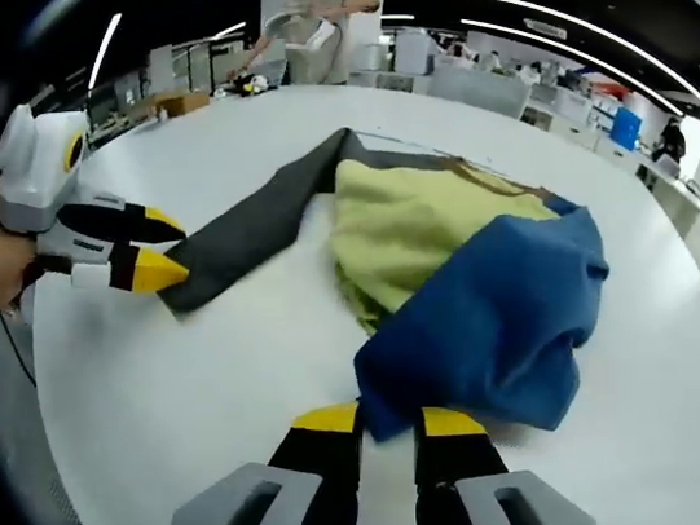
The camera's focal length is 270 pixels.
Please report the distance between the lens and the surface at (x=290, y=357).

The distance between the lens and the surface at (x=290, y=357) is 14.1 cm.

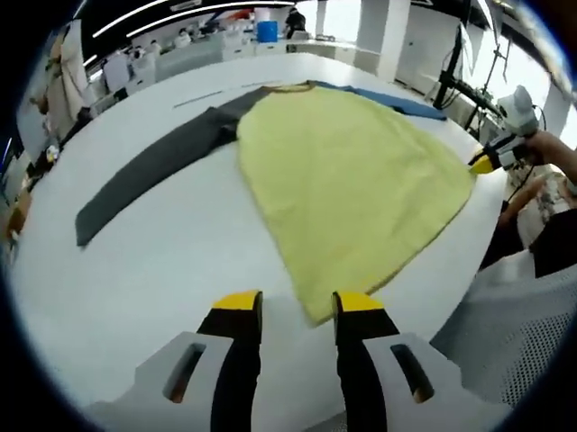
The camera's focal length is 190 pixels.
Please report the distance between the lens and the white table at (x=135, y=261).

The distance between the lens and the white table at (x=135, y=261) is 13.6 cm.

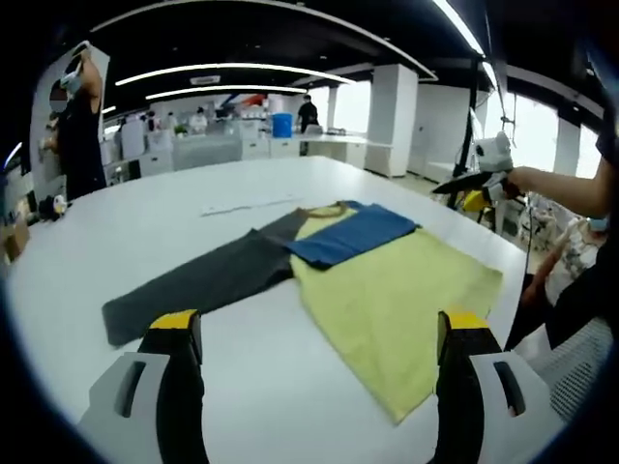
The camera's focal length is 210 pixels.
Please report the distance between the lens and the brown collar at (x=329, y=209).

The distance between the lens and the brown collar at (x=329, y=209) is 50.5 cm.

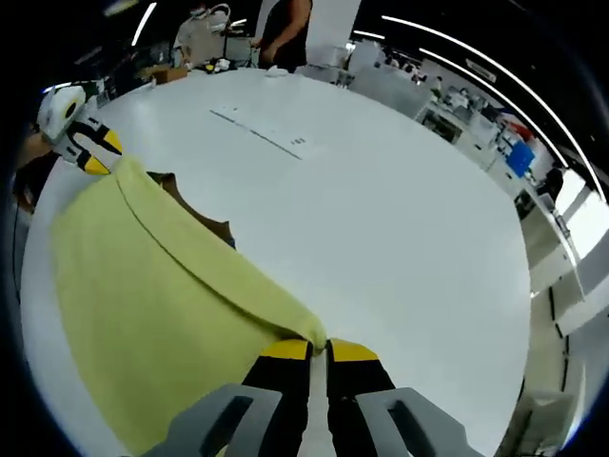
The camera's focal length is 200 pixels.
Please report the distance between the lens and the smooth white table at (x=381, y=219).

The distance between the lens and the smooth white table at (x=381, y=219) is 20.9 cm.

